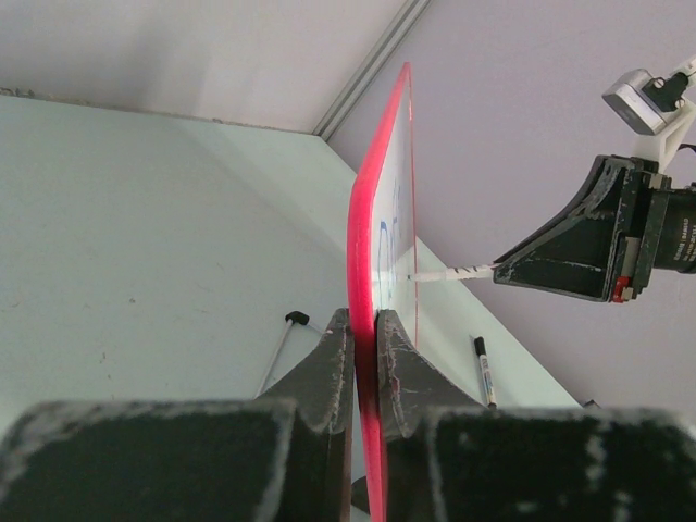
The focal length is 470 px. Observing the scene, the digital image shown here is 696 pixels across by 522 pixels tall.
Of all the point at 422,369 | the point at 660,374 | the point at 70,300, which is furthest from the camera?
the point at 660,374

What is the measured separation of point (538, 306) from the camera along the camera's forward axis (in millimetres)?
810

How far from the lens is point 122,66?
1.758 feet

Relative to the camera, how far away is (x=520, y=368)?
2.412 feet

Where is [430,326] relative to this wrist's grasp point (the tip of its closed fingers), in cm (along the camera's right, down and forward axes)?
(10.7, 7.2, 49.1)

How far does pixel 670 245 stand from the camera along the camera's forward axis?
303mm

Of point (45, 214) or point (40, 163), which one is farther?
point (40, 163)

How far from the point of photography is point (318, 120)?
2.991ft

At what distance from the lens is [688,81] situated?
0.280m

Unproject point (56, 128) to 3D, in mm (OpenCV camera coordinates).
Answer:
(-274, -124, 454)

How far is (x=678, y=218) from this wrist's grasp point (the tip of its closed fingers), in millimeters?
265

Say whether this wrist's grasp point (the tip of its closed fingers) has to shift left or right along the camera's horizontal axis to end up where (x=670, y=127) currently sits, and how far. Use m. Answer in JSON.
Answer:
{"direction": "right", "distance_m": 0.205}

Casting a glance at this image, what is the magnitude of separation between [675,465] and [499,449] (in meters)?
0.012

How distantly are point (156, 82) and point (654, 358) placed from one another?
0.844 m

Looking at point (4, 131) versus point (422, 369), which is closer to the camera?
point (422, 369)

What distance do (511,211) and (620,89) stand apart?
1.762 ft

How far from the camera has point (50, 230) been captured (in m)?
0.373

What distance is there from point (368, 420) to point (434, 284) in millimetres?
658

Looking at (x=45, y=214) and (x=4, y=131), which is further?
(x=4, y=131)

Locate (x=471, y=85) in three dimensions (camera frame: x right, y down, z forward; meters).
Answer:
(0.218, -0.309, 0.810)

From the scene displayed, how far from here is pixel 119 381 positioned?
31.8 centimetres

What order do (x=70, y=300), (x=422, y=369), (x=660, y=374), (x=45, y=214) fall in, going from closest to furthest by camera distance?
(x=422, y=369) → (x=70, y=300) → (x=45, y=214) → (x=660, y=374)

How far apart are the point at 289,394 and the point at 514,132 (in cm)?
80.3

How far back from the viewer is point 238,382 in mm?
377

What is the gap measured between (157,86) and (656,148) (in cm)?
54.7

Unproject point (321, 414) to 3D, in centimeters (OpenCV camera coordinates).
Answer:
(-0.4, 2.3, 7.1)

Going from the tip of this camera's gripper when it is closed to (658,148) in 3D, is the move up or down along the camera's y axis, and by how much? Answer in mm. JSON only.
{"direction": "up", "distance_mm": 95}
